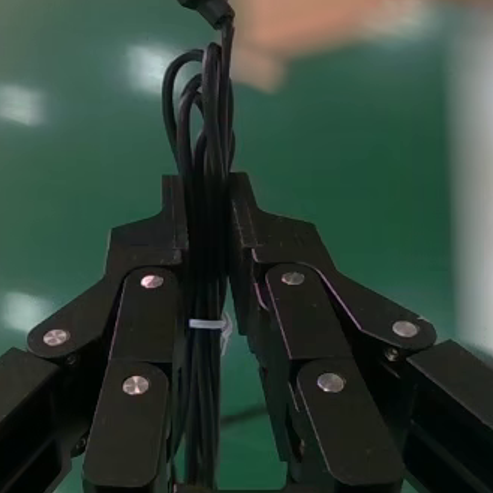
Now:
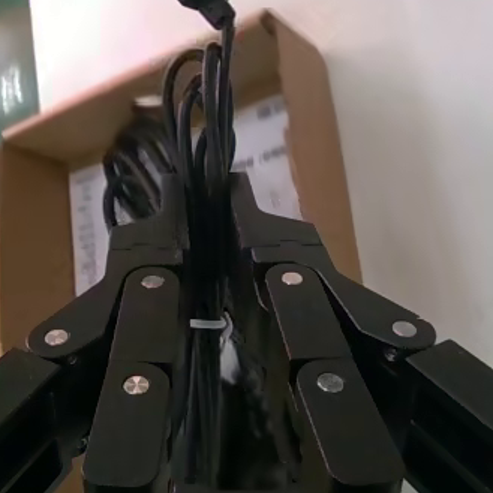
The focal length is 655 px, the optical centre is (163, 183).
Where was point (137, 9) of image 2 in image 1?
out of view
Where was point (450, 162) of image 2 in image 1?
out of view
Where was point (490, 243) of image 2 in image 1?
out of view
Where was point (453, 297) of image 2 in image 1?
out of view
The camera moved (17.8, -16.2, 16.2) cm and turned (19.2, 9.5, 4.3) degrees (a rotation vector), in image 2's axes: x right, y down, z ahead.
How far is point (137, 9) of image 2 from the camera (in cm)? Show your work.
Same point in image 1: out of view, so can't triangulate
Depth by eye ≈ 40.6 cm
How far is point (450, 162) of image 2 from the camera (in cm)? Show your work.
Same point in image 1: out of view, so can't triangulate
Depth by eye ≈ 27.0 cm
